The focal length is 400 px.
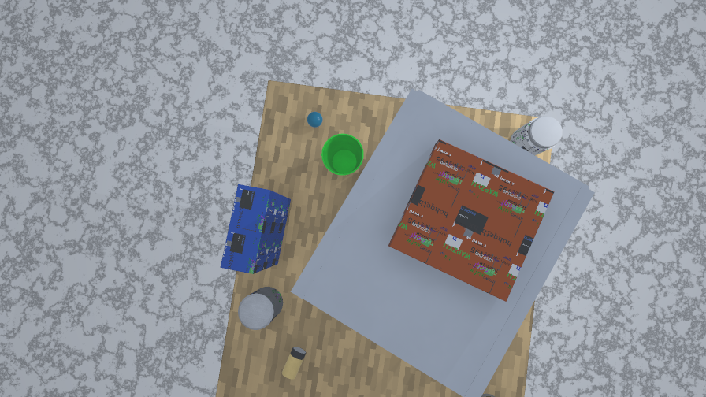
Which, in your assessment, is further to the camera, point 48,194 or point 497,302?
point 48,194

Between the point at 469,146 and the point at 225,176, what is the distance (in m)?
1.298

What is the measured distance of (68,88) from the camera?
1675mm

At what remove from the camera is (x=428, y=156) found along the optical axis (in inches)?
20.57

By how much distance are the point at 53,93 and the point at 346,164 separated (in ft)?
4.839

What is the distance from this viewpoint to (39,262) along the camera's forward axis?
162.0 centimetres

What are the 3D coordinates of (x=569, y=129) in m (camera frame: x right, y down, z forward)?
(0.875, -0.279, 1.624)

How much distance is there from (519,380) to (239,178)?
121.1 cm

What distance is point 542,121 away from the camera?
0.842 metres

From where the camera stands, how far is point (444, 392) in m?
0.911

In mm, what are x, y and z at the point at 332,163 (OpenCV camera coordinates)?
(-49, -83, 950)

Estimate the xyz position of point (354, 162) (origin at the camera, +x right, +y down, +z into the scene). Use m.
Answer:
(0.003, -0.085, 0.953)

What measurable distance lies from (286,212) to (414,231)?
1.623 feet

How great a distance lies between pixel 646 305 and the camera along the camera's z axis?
156.4cm

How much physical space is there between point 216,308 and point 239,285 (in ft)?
2.454

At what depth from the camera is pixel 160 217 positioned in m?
1.626

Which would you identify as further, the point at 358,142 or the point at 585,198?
the point at 358,142

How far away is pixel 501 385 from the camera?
910 mm

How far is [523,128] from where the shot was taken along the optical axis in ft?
2.881

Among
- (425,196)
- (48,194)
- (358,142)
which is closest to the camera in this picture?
(425,196)

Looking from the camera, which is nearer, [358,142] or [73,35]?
[358,142]

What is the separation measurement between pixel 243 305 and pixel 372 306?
413 millimetres

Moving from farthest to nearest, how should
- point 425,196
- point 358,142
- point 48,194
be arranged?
point 48,194 > point 358,142 > point 425,196
